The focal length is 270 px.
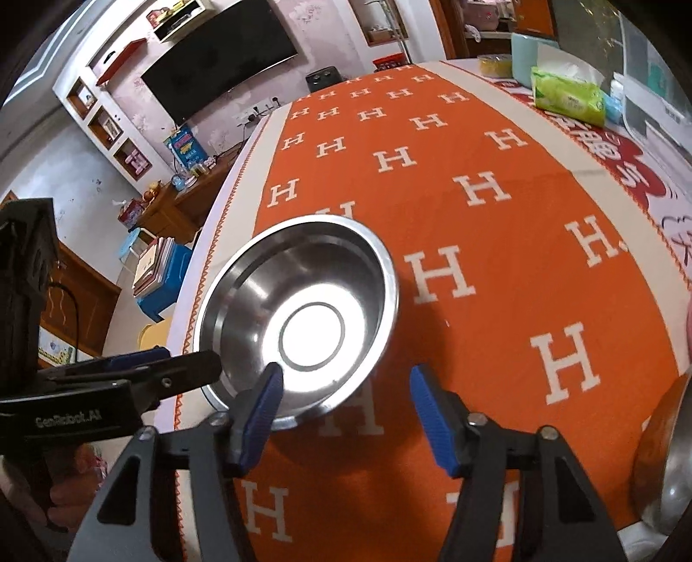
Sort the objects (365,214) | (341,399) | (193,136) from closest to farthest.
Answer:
(341,399) → (365,214) → (193,136)

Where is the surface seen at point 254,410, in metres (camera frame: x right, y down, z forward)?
(-0.032, 0.040, 0.082)

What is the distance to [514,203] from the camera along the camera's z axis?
0.19 metres

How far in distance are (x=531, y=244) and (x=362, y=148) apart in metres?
0.25

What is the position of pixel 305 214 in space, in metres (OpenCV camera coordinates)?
(-0.046, -0.091, 0.279)

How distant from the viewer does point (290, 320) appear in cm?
20.9

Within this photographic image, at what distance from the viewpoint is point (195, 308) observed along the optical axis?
272 mm

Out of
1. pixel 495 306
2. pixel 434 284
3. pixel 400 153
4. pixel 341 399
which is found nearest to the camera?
pixel 341 399

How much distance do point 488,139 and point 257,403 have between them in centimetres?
34.6

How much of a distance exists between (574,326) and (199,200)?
2.29 m

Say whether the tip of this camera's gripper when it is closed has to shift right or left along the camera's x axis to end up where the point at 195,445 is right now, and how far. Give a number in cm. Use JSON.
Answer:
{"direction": "left", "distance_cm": 4.6}

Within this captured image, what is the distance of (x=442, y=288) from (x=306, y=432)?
13.9cm

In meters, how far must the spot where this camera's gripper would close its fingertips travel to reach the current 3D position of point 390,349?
0.05

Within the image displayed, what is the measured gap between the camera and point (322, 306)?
205mm

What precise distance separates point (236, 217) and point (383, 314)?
293mm

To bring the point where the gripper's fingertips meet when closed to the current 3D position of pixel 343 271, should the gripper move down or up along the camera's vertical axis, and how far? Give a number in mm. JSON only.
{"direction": "up", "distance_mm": 55}

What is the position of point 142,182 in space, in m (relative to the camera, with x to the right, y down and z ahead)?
(-1.909, -1.070, 1.734)

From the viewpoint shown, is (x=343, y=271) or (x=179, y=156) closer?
(x=343, y=271)

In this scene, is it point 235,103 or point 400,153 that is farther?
point 235,103

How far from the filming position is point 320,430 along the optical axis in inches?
6.30

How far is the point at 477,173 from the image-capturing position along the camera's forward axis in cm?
22.3

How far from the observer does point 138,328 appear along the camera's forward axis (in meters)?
1.74

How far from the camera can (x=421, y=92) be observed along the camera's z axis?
1.218ft

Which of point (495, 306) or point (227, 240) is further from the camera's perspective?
point (227, 240)

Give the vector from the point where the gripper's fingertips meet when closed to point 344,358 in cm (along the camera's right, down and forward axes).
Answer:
(-0.3, 0.6, 5.1)

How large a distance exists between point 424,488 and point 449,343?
0.306ft

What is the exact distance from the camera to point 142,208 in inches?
65.82
